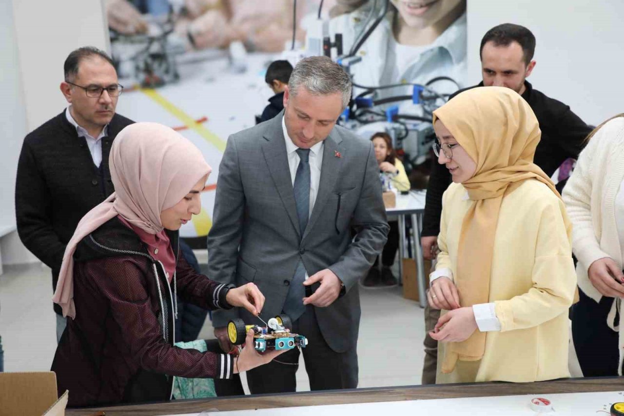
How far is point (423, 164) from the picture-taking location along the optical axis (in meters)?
6.25

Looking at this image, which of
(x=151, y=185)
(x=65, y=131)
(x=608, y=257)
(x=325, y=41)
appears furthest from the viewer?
(x=325, y=41)

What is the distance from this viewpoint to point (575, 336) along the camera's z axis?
6.66 feet

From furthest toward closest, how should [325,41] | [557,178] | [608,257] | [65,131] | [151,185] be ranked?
[325,41]
[557,178]
[65,131]
[608,257]
[151,185]

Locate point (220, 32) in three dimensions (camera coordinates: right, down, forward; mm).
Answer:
(-928, -1772, 5980)

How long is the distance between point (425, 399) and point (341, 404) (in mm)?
224

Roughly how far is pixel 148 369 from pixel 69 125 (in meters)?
1.30

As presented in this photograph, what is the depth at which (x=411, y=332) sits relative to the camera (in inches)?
167

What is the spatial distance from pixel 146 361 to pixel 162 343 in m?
0.05

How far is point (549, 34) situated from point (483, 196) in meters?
5.00

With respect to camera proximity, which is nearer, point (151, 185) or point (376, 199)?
point (151, 185)

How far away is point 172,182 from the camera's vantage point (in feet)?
4.92

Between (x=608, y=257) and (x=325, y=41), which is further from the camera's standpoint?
(x=325, y=41)

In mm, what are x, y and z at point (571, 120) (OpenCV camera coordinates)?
(1077, -364, 2457)

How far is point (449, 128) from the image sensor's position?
5.28 feet

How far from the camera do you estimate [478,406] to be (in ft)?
5.01

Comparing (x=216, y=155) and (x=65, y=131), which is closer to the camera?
(x=65, y=131)

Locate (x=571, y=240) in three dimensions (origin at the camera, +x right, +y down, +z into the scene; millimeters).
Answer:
(718, 89, 1639)

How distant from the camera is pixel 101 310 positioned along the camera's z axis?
150cm

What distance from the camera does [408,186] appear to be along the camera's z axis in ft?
17.3

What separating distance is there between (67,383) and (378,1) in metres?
5.26

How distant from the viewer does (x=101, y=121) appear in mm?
2424

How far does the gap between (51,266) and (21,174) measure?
1.29 feet
